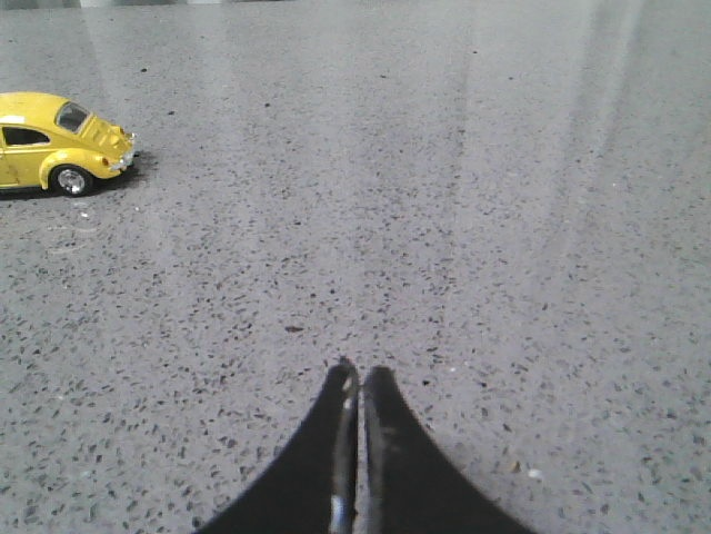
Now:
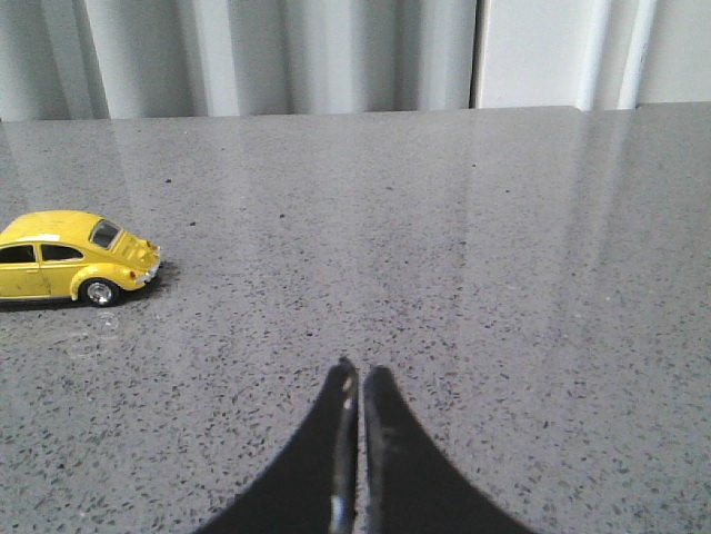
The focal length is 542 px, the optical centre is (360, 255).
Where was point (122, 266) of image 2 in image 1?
[94, 152]
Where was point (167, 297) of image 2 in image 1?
[145, 187]
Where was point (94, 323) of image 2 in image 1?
[68, 212]
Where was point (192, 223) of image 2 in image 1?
[170, 112]
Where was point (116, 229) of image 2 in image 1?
[84, 113]
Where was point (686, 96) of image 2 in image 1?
out of view
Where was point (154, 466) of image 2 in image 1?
[136, 350]
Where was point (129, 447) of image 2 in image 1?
[108, 333]
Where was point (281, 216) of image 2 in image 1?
[266, 105]
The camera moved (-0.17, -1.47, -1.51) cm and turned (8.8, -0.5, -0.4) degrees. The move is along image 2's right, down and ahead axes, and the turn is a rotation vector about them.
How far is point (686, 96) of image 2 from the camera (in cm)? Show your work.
Same point in image 1: out of view, so can't triangulate
Depth: about 63.0 cm
